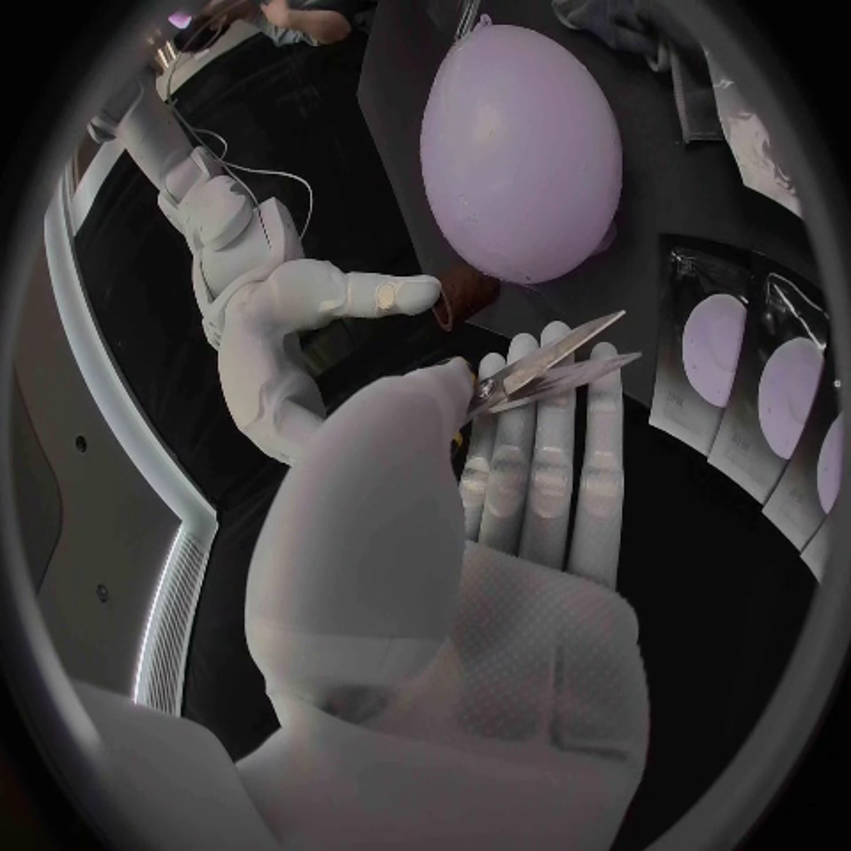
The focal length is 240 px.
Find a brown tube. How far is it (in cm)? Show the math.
Location: (465, 291)
Edges: (449, 272), (474, 312)
Size in the image = sqrt((474 - 449)**2 + (312 - 272)**2) = 47 px
Real size ~ 7.1 cm
Distance = focal length * real size / size in the image = 240 * 7.1 / 47 = 36.3 cm
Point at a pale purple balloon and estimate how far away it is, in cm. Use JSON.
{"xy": [559, 187], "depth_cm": 10.3}
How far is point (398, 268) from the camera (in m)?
1.14
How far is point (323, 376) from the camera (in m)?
1.24
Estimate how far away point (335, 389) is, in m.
1.29
